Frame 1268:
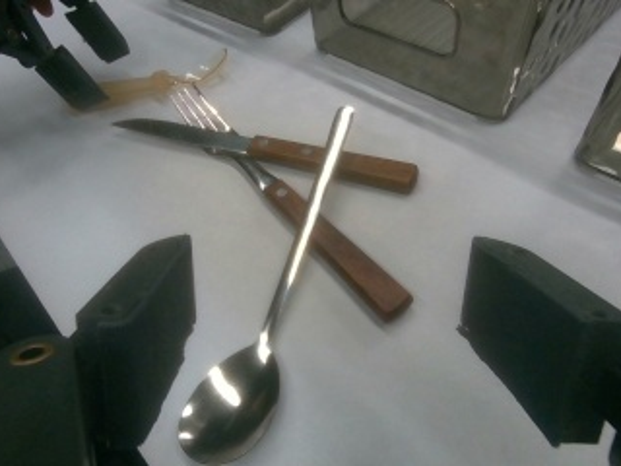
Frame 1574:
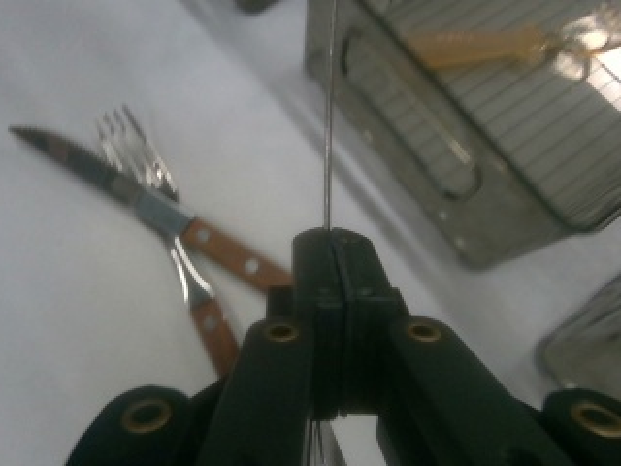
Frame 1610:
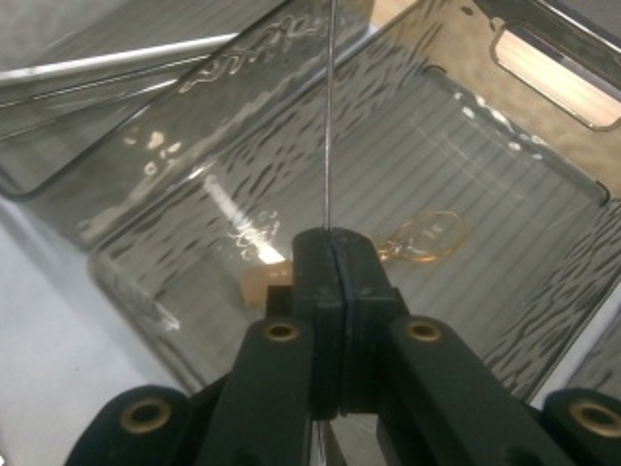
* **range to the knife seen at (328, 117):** 22.1 cm
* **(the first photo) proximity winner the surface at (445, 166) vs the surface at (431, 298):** The surface at (431, 298)
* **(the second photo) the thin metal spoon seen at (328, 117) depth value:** 22.0 cm
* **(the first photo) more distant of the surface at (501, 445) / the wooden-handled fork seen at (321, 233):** The wooden-handled fork seen at (321, 233)
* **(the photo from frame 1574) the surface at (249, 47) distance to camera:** 23.9 cm
